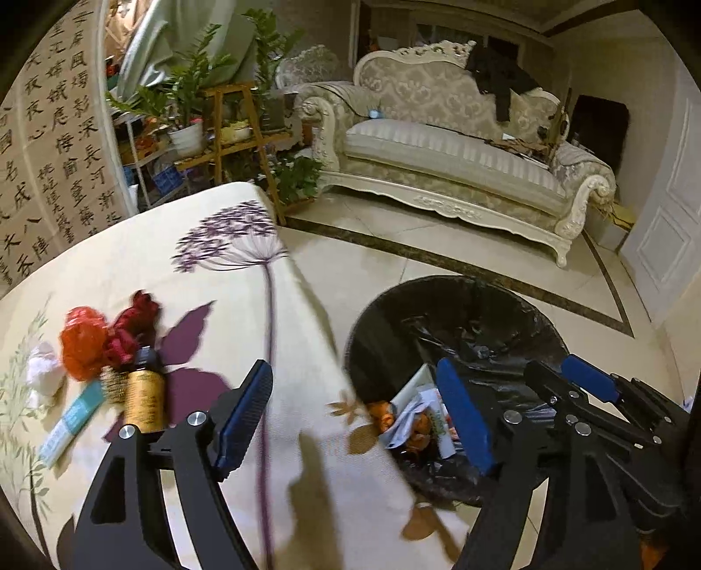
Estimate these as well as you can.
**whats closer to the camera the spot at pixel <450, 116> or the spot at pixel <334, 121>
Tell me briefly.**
Going with the spot at pixel <334, 121>.

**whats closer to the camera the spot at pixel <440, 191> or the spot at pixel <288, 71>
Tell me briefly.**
Going with the spot at pixel <440, 191>.

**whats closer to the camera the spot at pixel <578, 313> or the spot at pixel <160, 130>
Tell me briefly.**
Going with the spot at pixel <160, 130>.

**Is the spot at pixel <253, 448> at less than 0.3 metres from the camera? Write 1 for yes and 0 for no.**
1

